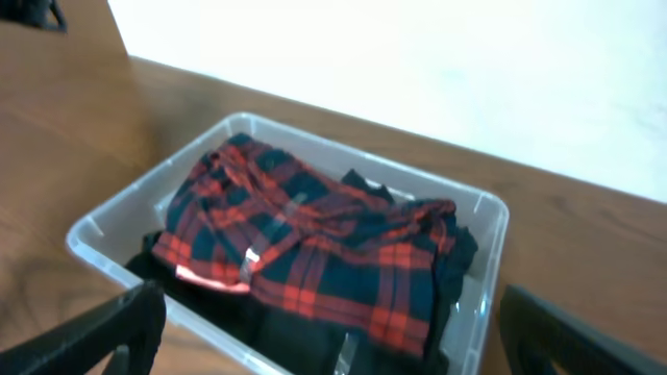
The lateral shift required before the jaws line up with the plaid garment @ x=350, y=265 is 0.017 meters to the right.
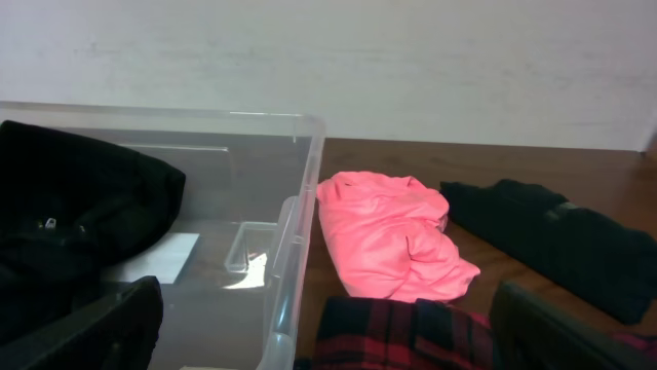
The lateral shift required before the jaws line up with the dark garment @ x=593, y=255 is 0.255 meters to the right.
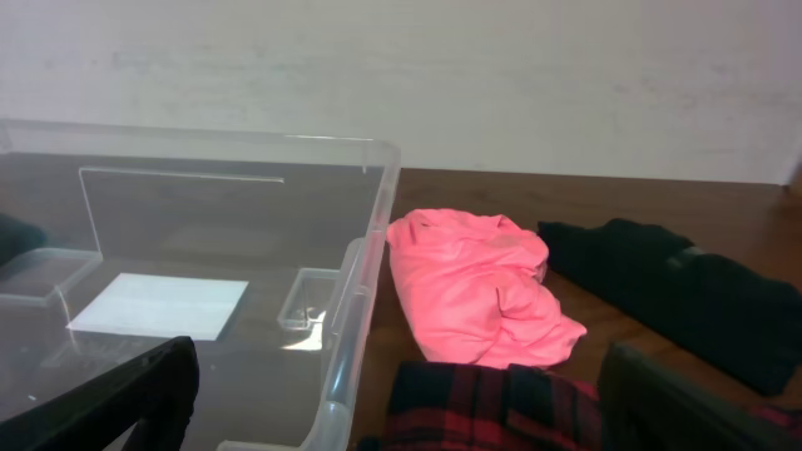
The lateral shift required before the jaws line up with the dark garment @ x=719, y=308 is 0.252 meters to the right.
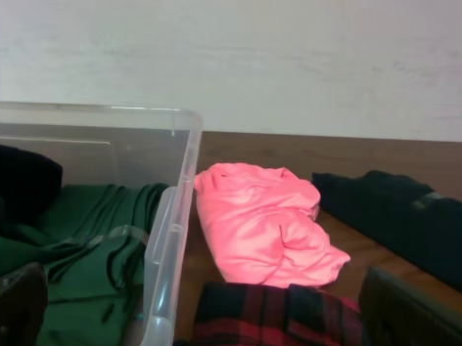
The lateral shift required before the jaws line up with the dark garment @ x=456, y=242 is 0.254 meters to the right.
